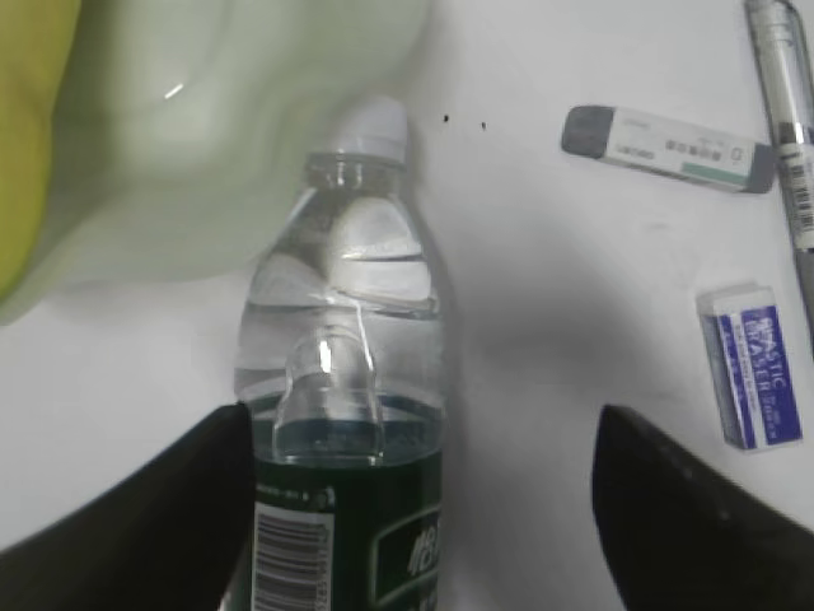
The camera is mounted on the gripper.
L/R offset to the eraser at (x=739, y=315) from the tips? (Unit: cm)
10.1 centimetres to the right

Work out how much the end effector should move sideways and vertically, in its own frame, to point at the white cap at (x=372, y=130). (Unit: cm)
1.2 centimetres to the left / 5.4 centimetres up

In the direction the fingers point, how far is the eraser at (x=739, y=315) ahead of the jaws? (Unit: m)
~0.082 metres

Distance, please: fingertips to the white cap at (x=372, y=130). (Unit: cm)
~8.8 centimetres

